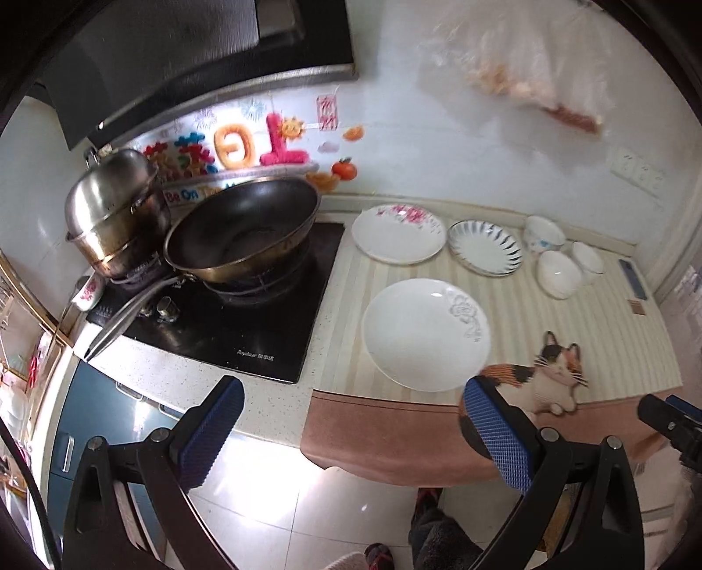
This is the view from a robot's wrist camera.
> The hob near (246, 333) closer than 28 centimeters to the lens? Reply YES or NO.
NO
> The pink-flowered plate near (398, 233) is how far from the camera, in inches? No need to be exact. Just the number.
25
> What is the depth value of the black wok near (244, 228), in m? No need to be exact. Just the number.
0.57
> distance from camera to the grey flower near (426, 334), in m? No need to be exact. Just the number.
0.46
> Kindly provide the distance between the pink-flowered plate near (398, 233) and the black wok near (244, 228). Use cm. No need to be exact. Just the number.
37
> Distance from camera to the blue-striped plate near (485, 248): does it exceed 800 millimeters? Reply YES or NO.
NO
